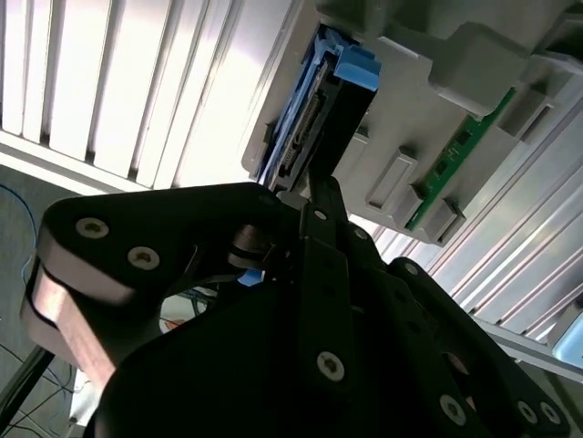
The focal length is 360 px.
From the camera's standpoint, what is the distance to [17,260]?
4.802ft

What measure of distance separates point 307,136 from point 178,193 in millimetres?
67

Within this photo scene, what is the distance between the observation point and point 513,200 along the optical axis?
33.7 centimetres

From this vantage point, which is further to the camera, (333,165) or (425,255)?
(425,255)

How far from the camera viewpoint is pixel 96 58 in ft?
0.923

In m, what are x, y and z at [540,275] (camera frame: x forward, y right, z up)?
(0.385, 0.270, -0.063)

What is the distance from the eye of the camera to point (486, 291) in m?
0.399

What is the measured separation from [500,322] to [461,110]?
27.7cm

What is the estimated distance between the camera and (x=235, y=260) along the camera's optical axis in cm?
11.3

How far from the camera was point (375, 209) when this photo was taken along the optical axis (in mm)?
325

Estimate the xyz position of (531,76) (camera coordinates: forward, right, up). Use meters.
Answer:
(0.271, 0.183, 0.107)

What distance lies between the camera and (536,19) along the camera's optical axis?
0.252 meters

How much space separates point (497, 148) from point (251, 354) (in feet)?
1.008

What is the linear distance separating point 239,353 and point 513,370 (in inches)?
2.83

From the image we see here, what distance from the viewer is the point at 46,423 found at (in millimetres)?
2030

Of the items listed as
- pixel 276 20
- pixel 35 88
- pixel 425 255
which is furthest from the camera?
pixel 425 255

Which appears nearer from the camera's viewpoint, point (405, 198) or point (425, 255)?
point (405, 198)

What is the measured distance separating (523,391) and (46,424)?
2689 millimetres

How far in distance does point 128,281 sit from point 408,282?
82 millimetres

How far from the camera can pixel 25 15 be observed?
0.266 metres

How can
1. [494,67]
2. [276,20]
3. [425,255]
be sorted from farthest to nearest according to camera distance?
[425,255] > [276,20] > [494,67]

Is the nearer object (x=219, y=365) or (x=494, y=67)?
(x=219, y=365)

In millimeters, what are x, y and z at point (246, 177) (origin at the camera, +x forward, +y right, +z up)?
(332, -41, 36)
